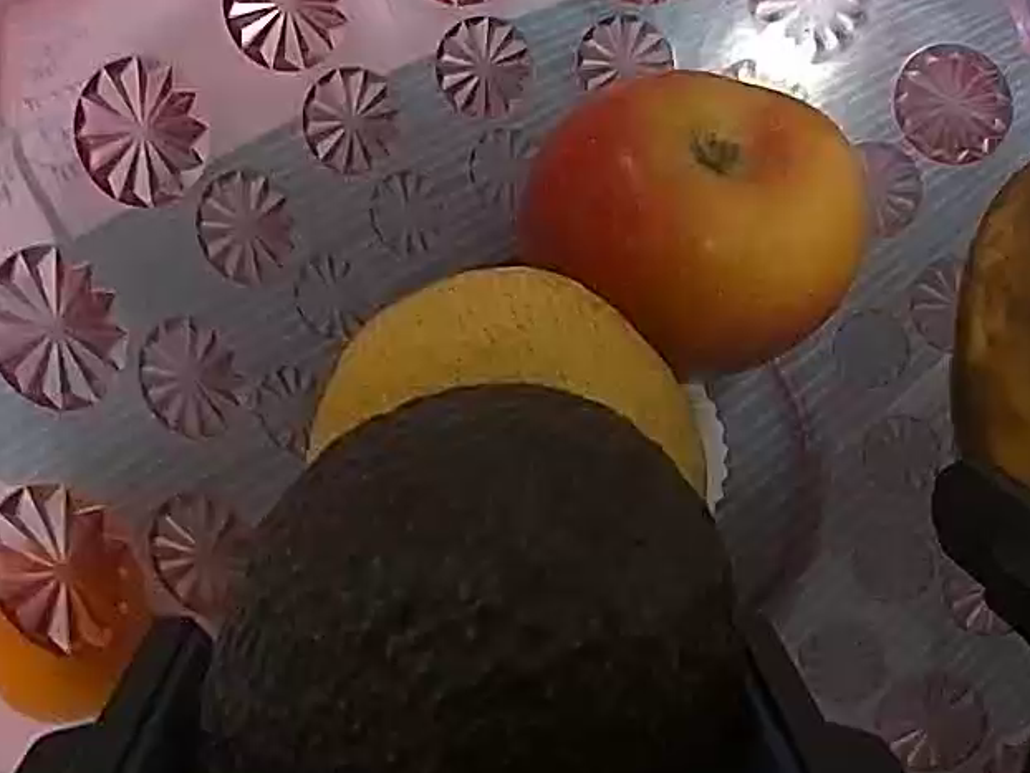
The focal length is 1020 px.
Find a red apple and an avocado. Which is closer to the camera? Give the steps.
Red apple: pixel (702, 204), depth: about 17.2 cm
Avocado: pixel (472, 704), depth: about 8.1 cm
Comparison: 8.1 < 17.2
Closer to the camera: avocado
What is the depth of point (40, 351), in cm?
16.4
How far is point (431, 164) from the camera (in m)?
0.222
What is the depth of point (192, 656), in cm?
10.1
